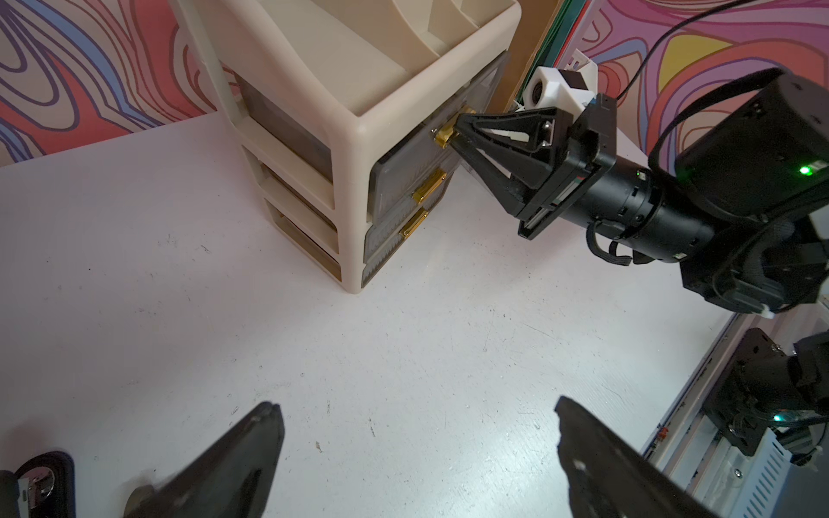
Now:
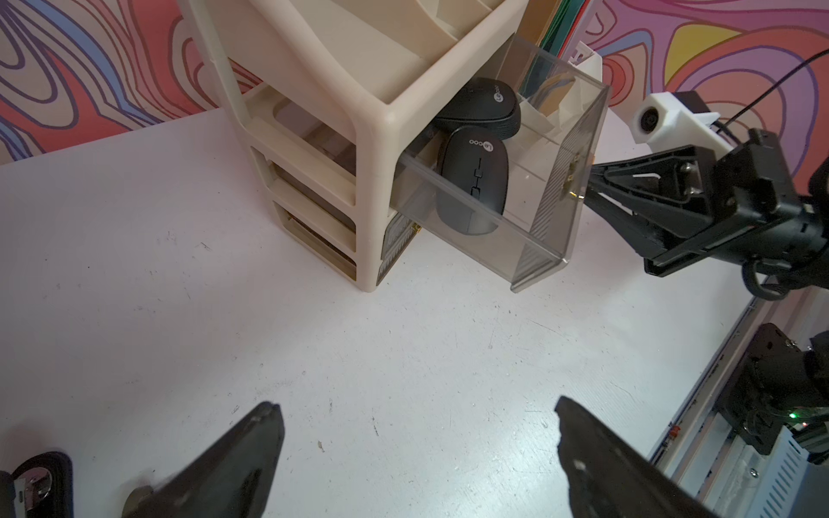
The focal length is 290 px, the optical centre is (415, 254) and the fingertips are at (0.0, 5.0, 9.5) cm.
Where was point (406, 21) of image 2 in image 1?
[394, 35]
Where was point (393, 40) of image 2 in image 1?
[381, 52]
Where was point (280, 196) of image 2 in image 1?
[271, 195]
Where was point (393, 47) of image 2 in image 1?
[381, 59]
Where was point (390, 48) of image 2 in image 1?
[377, 59]
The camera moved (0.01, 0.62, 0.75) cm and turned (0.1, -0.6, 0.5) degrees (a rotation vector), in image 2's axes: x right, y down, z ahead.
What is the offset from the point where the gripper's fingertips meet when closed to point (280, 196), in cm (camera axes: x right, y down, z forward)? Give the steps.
In image 1: (271, 195)
Lens distortion: small
Without the rotation = (271, 195) rotated by (-0.1, 0.6, -0.5) degrees = (274, 197)
Parallax in x = 274 - 280 = -6 px, too small to triangulate
Depth: about 29.8 cm
Right of the camera: about -13.9 cm
Down from the camera: about -5.6 cm
Offset = (right, down, depth) - fingertips = (-13.9, -5.6, 29.8) - (0.0, 5.0, 9.5) = (-13.9, -10.6, 20.3) cm
Would the fingertips close on that exact spot? no
